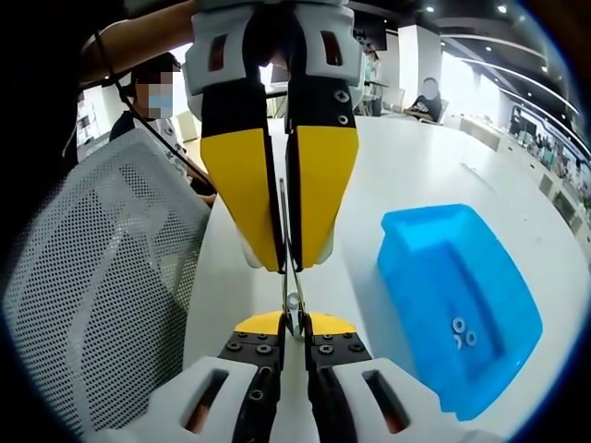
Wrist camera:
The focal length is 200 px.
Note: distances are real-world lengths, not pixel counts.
The estimated distance from the spot at (359,219) to the spot at (439,211) is ninety-four millimetres.
The spot at (439,211) sits one hundred forty-eight millimetres from the camera.
In this image, the depth of the spot at (407,110) is roughly one thousand seven hundred ninety-five millimetres.
The spot at (166,129) lies at roughly six hundred forty-one millimetres from the camera.
The spot at (407,245) has a depth from the camera of one hundred eighteen millimetres.
